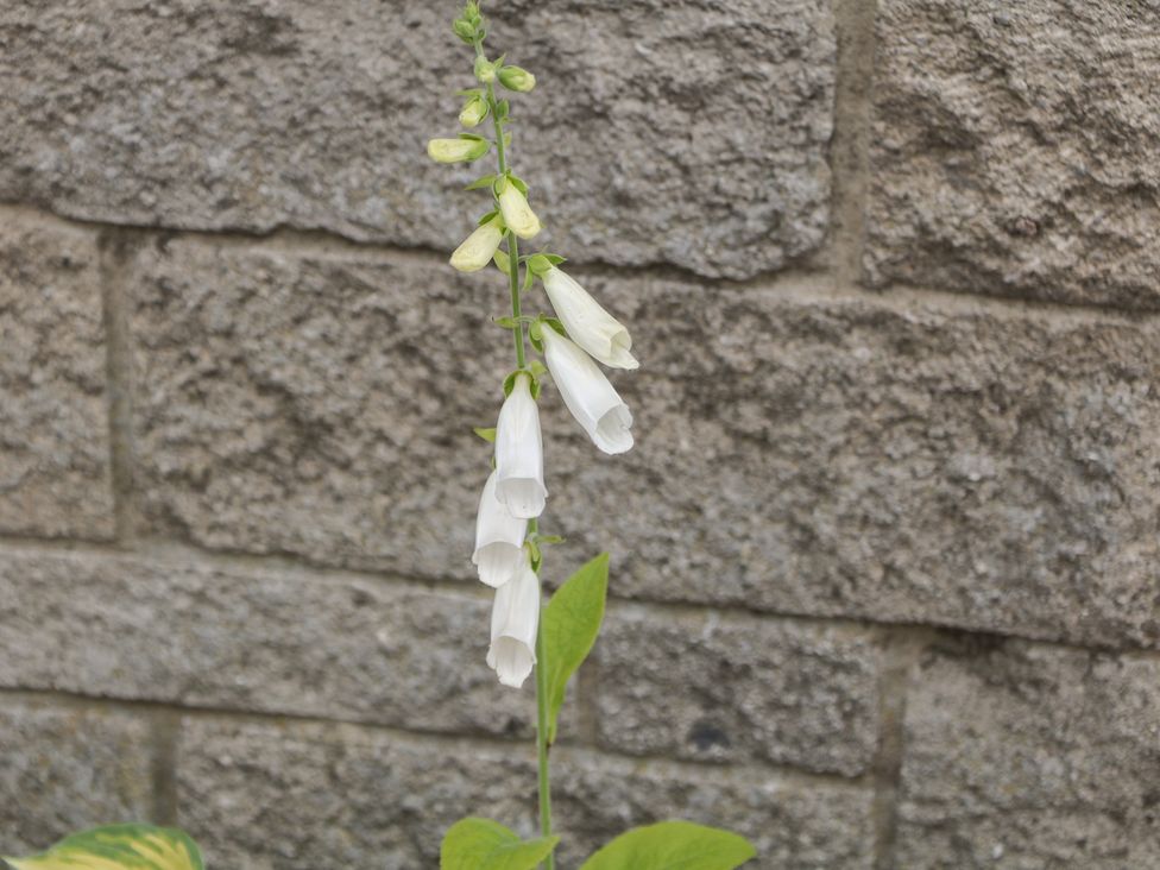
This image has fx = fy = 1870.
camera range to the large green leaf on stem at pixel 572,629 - 28.0 inches
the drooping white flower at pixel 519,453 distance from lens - 24.8 inches
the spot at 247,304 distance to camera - 32.1 inches
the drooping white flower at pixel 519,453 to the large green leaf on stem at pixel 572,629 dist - 4.2 inches
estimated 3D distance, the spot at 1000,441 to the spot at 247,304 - 12.9 inches
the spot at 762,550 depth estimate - 32.2 inches
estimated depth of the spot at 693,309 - 31.2 inches
